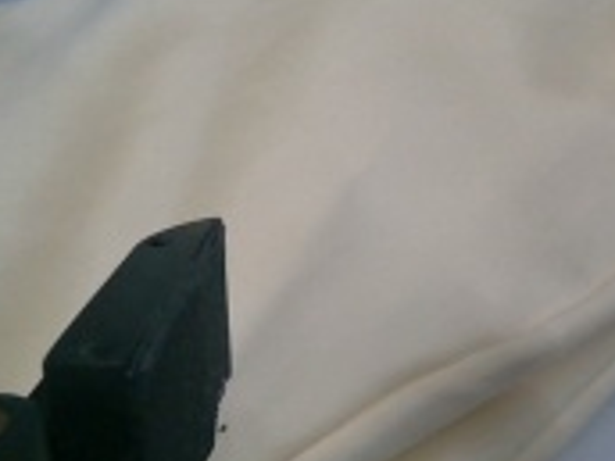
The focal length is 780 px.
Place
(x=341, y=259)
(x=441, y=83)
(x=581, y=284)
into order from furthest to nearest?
(x=441, y=83)
(x=341, y=259)
(x=581, y=284)

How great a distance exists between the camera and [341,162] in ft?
0.587

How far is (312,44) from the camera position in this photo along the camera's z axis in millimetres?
197

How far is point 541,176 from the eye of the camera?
163mm

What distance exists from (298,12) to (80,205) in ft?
0.242

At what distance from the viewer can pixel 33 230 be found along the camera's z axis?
17.9cm

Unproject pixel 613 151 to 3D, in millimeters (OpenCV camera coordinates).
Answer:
(64, -17, 158)

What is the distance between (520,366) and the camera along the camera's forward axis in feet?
0.464

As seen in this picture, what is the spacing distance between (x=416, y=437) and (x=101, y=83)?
111 millimetres

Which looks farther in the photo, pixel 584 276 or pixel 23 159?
pixel 23 159

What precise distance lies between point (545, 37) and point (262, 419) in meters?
0.110

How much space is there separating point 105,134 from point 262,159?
0.126 ft

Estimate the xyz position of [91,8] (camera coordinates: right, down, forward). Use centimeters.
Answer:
(-5.5, -5.7, 20.3)

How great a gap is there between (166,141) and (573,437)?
112 millimetres

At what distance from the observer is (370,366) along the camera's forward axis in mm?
156

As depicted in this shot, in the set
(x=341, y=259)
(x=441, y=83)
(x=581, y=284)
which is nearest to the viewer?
(x=581, y=284)

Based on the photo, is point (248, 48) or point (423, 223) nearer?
point (423, 223)

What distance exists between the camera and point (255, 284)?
16.4 centimetres

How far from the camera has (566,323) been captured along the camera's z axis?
0.448ft

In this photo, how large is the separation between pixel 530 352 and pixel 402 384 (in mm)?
28

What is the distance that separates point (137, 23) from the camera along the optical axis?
0.649 feet

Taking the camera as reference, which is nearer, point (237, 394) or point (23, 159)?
point (237, 394)

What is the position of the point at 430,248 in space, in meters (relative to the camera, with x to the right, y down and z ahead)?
(0.027, 0.004, 0.165)
